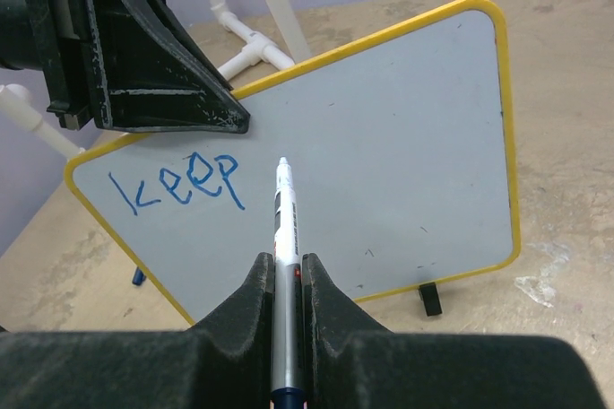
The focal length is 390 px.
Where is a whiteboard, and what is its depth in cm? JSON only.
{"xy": [383, 117], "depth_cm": 23.5}
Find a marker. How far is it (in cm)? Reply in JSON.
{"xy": [288, 395], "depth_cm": 9.0}
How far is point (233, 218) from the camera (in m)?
0.291
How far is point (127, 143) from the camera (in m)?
0.260
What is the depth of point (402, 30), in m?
0.205
